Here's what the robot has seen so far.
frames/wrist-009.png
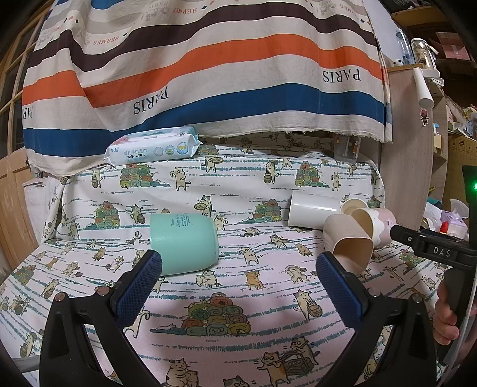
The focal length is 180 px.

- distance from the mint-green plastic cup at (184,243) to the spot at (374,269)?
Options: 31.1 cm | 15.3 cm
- 31.1 cm
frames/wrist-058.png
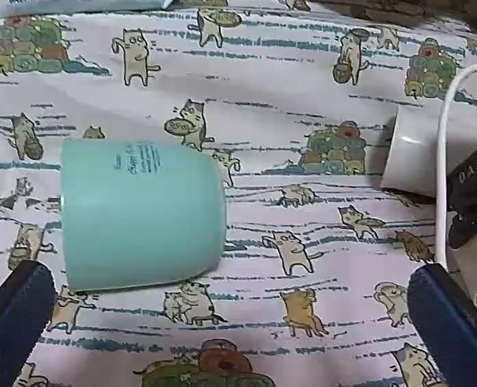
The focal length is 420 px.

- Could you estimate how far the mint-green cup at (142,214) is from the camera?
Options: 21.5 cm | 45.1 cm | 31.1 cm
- 21.5 cm
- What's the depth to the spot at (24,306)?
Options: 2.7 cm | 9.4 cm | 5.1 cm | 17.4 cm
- 9.4 cm
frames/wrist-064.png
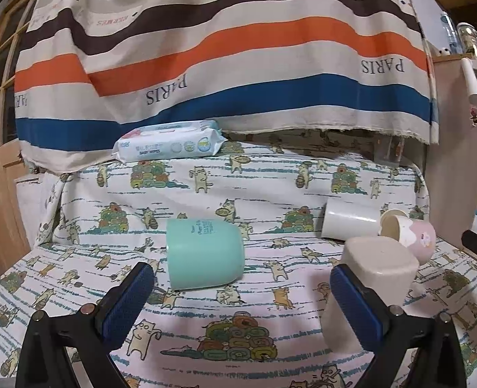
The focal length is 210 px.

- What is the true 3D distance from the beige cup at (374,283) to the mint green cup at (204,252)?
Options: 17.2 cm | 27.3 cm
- 17.2 cm
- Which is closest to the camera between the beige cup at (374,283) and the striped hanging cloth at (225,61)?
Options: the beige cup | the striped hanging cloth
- the beige cup
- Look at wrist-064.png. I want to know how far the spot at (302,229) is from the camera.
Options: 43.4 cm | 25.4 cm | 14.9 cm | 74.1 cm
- 43.4 cm
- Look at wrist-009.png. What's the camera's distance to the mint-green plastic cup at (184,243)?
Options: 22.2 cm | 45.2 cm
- 22.2 cm
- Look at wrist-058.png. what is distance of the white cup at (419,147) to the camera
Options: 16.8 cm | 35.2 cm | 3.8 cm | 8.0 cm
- 35.2 cm
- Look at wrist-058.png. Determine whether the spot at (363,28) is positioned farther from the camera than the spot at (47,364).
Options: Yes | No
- Yes
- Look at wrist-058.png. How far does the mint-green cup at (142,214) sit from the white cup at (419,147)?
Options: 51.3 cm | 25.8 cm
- 25.8 cm
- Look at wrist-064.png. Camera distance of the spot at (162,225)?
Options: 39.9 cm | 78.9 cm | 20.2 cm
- 39.9 cm
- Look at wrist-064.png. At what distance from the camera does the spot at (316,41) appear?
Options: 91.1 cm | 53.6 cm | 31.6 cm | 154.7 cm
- 31.6 cm
